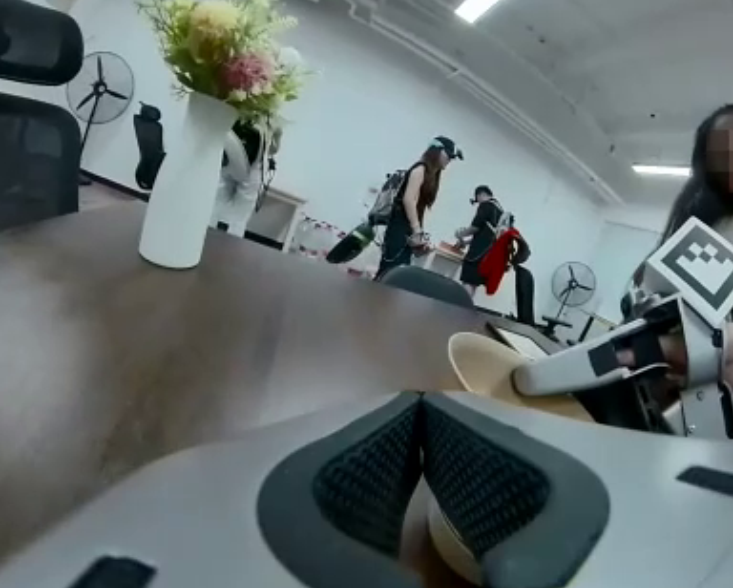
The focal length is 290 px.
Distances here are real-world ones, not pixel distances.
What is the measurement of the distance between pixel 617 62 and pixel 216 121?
4.061 meters

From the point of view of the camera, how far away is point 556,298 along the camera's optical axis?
4154 mm

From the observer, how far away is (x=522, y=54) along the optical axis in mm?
2557

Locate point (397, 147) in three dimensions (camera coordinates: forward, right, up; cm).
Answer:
(303.6, 33.0, 168.2)

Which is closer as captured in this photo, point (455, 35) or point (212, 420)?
point (212, 420)

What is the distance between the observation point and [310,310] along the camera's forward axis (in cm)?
43.5

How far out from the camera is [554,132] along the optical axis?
3116 mm

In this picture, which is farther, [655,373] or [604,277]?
[604,277]

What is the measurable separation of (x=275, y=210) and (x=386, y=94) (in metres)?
1.823

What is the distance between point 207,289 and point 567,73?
4466mm

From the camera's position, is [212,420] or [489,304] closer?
[212,420]

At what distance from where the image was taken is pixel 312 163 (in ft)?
9.684

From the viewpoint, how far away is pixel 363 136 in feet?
9.619

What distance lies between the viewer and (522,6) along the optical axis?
183.1 cm

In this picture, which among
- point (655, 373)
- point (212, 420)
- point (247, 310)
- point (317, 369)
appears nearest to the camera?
point (655, 373)

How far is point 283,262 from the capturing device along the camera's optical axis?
1.955ft

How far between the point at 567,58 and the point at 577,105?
706 millimetres

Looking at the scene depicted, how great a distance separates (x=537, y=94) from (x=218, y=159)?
170.26 inches

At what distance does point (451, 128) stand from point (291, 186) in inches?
80.34

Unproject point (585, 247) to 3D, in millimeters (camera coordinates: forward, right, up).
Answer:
(3994, 3690, 712)

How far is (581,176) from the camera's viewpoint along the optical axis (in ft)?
11.378

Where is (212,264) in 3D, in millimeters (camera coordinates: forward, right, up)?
(442, -245, 42)

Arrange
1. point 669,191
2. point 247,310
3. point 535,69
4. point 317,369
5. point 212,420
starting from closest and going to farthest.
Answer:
point 212,420 → point 317,369 → point 247,310 → point 535,69 → point 669,191
